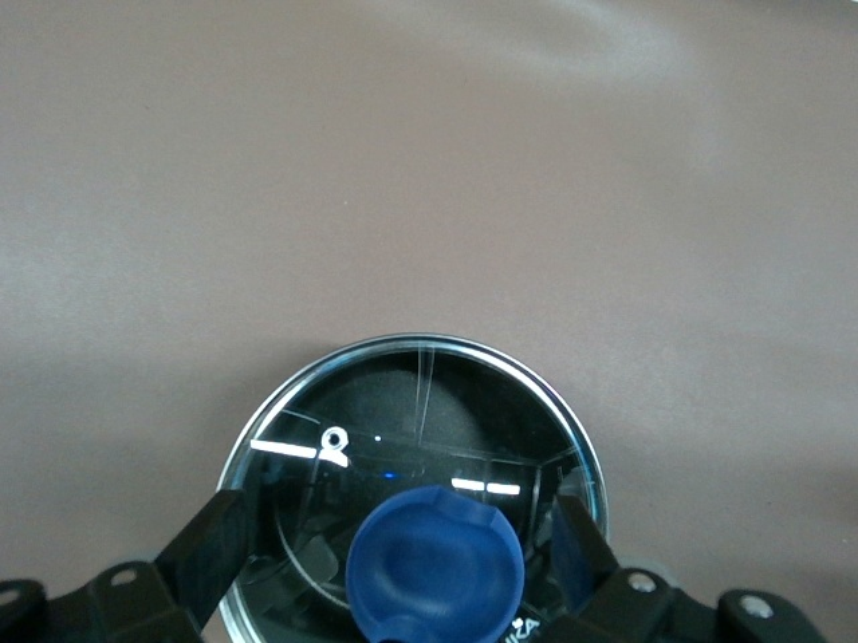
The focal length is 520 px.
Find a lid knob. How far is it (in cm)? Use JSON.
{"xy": [437, 569], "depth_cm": 16.8}
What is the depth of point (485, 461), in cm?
24.6
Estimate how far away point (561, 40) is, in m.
0.350
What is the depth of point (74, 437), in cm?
28.2
